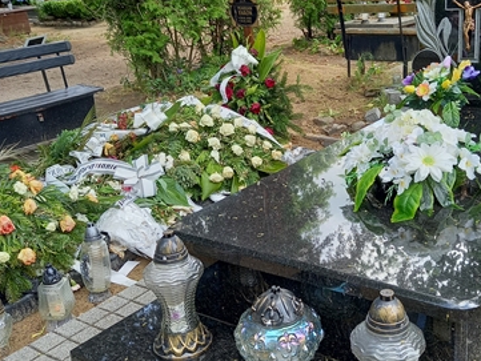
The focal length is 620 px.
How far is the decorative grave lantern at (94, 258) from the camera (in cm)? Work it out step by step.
Edges: (91, 224), (98, 302)
True size: about 31.9 cm
Size in the image = sqrt((98 - 91)^2 + (302 - 224)^2) = 78 px
Depth = focal length * true size / size in the image = 620 * 31.9 / 78 = 253.6 cm
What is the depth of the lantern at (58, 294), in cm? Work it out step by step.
Edges: (49, 265), (53, 329)
True size: about 25.1 cm
Size in the image = sqrt((53 - 49)^2 + (329 - 265)^2) = 64 px
Depth = focal length * true size / size in the image = 620 * 25.1 / 64 = 243.2 cm
